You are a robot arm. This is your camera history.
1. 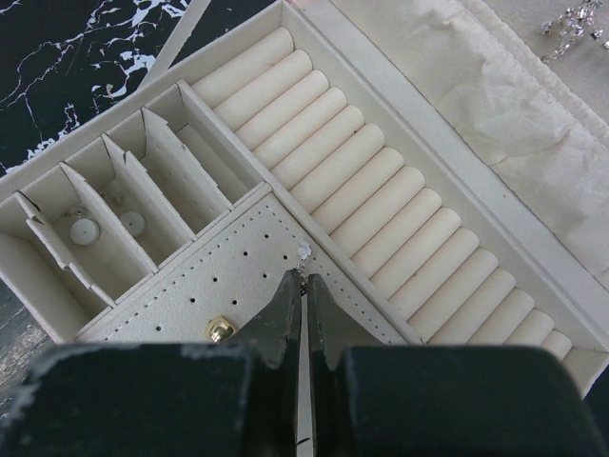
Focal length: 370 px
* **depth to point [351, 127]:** 18.7 centimetres
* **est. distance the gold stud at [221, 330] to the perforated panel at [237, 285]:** 1.9 centimetres
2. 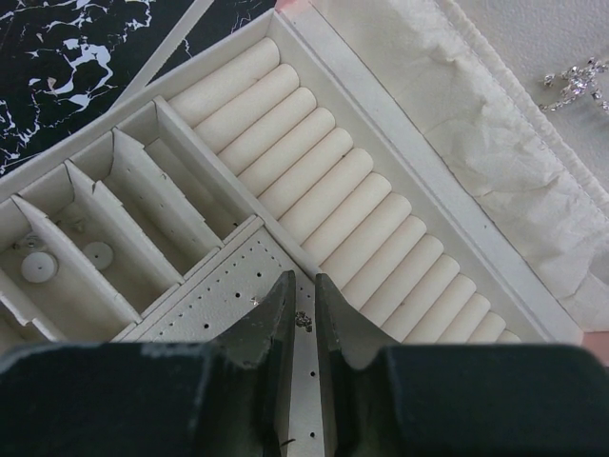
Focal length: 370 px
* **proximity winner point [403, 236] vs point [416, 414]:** point [416, 414]
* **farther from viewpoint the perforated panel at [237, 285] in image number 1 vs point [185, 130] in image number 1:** point [185, 130] in image number 1
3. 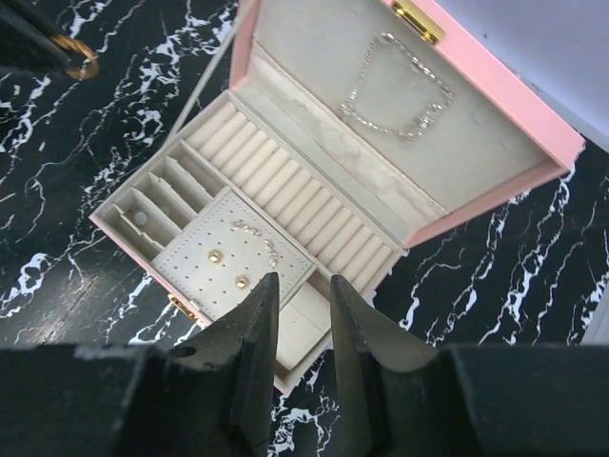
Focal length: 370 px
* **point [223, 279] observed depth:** 32.7 centimetres
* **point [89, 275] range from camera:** 38.3 centimetres
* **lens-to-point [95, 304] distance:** 38.0 centimetres
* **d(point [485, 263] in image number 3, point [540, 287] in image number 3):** 7.8 centimetres
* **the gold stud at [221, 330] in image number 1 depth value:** 14.7 centimetres
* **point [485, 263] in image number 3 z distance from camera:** 45.1 centimetres
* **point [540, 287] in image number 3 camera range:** 45.8 centimetres
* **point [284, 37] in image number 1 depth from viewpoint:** 18.6 centimetres
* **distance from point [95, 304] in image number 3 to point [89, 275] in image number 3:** 3.1 centimetres
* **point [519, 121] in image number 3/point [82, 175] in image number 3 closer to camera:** point [519, 121] in image number 3
